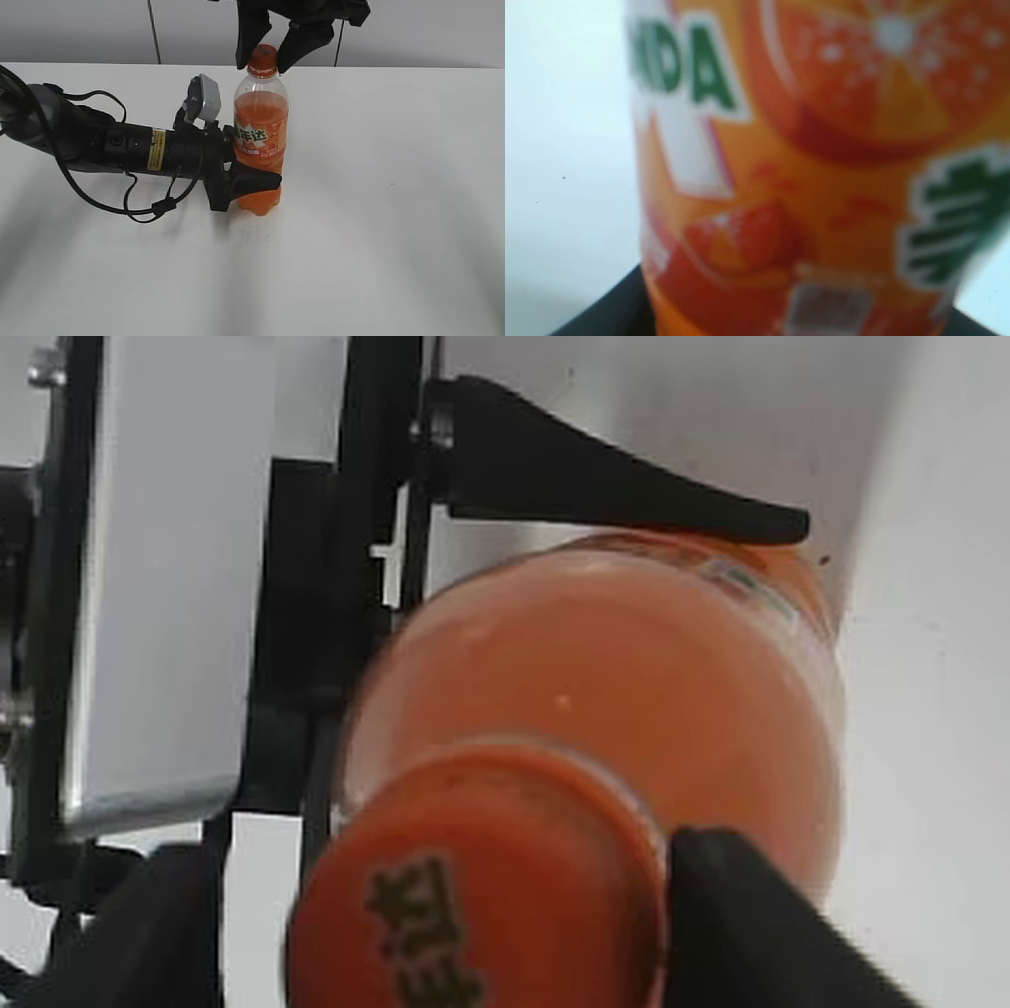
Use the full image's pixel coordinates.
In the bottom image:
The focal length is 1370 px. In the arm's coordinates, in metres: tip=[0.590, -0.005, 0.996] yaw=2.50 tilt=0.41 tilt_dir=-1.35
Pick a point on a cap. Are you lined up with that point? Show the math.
Cap: pixel (468, 980)
Going straight down, the gripper lands at: (446, 940)
Gap right in the image: about 0.007 m
Gap up in the image: about 0.004 m
Image right, in the arm's axes = (cos(yaw), sin(yaw)) = (cos(2.50), sin(2.50)) = (-0.801, 0.598)
Image up, in the arm's axes = (-sin(yaw), cos(yaw)) = (-0.598, -0.801)
Move = gap right * image right + gap up * image up = 0.007 * (-0.801, 0.598) + 0.004 * (-0.598, -0.801) = (-0.008, 0.001) m
Target = tip + move = (0.590, -0.005) + (-0.008, 0.001) = (0.582, -0.004) m
Length of the move = sqrt((-0.008)^2 + 0.001^2) = 0.008 m
Lined up (within 0.02 m)? 0.008 < 0.02, so yes
